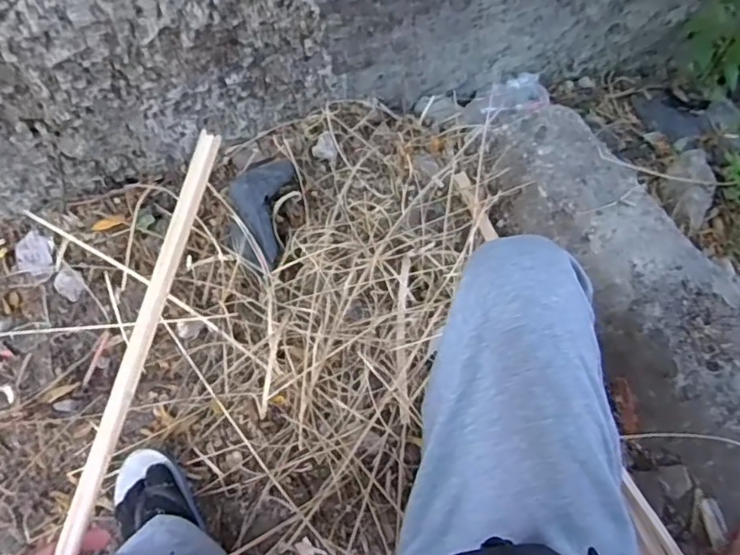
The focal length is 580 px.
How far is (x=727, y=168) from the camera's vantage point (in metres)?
1.26

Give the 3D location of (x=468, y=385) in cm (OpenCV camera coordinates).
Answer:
(8.9, 9.7, 52.2)

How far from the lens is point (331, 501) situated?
838 mm

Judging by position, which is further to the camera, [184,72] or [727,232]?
[727,232]

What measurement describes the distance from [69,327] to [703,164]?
1.22 m

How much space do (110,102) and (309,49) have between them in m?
0.32

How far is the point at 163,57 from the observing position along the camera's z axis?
831mm

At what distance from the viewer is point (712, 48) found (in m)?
1.36

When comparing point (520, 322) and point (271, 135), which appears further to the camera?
point (271, 135)

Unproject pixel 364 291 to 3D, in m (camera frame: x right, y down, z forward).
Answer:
(-0.008, 0.023, 0.935)

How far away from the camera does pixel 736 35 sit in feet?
4.43

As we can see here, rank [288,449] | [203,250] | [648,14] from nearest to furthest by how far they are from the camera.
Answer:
[288,449]
[203,250]
[648,14]

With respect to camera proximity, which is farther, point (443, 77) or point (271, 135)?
point (443, 77)

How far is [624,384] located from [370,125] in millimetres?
620

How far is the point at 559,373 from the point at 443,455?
13.8 cm

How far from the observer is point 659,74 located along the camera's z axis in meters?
1.48

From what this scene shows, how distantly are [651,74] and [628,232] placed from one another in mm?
781

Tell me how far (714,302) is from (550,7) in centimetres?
65.2

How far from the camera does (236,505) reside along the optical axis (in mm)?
842

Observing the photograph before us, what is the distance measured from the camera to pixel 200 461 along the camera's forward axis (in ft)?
2.86

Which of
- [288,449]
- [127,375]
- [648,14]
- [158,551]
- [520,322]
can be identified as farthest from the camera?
[648,14]

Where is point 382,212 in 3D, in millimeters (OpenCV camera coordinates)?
(21, -111, 997)

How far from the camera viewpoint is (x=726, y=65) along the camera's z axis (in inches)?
54.08
